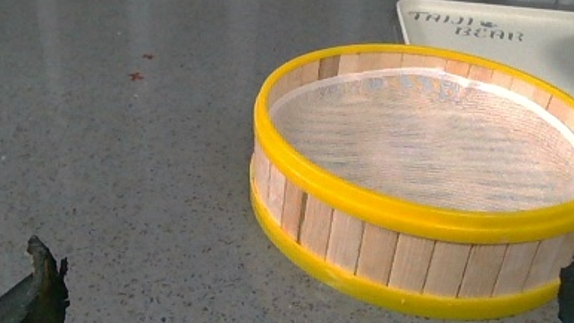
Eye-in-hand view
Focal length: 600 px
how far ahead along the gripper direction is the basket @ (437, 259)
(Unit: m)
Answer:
The basket @ (437, 259) is 0.152 meters ahead.
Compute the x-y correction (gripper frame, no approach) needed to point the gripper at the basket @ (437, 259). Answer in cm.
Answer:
It's 8.2 centimeters right and 11.9 centimeters down.
